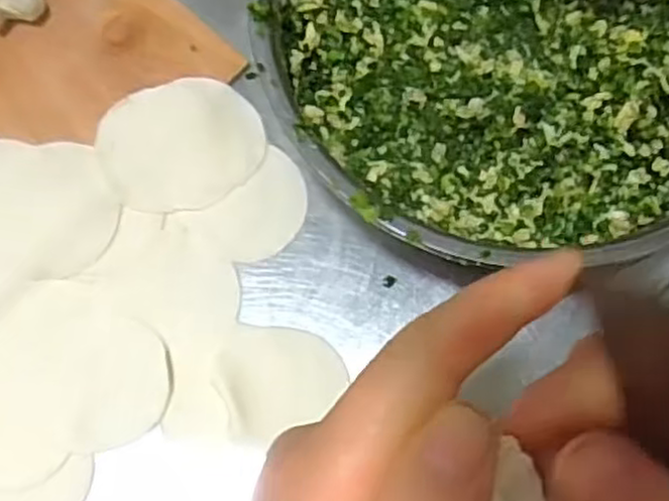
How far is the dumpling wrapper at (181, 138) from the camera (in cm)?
43.6
